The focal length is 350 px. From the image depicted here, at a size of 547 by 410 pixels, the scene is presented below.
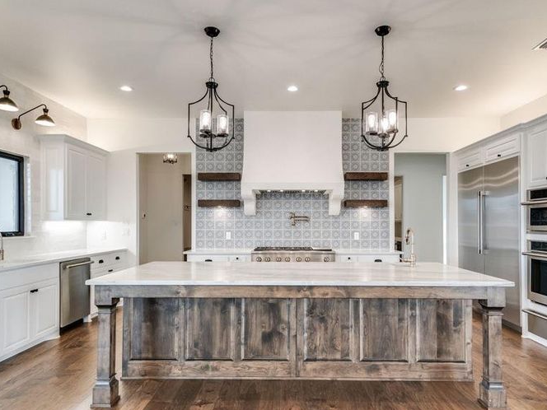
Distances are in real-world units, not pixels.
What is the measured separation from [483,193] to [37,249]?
18.8 feet

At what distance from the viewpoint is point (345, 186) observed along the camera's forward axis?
5.43 metres

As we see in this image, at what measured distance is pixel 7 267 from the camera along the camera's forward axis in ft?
10.7

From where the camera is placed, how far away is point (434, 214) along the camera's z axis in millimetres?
6546

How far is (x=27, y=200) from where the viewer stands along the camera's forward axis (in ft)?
14.4

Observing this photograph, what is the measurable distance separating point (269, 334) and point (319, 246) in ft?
9.36

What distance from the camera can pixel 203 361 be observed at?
270 cm

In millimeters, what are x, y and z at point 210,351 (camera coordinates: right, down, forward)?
(-488, 1143, 2717)

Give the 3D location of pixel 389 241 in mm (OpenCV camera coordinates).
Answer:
(1809, 577, 5395)

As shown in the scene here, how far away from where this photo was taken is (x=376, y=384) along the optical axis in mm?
2627

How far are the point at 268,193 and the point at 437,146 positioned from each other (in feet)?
9.05

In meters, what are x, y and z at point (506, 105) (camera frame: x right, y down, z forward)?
(3.27, -1.38, 4.86)

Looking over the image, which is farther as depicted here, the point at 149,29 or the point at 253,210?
the point at 253,210

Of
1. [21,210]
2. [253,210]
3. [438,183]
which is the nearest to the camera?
[21,210]

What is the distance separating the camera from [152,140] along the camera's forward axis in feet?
18.6

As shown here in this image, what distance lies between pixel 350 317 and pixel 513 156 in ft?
9.59

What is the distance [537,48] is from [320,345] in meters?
3.36

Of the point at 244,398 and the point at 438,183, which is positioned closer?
the point at 244,398

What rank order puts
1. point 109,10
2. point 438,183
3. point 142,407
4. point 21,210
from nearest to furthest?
1. point 142,407
2. point 109,10
3. point 21,210
4. point 438,183

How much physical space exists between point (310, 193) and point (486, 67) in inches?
108

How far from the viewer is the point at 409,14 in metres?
2.76

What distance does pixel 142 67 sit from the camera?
379cm
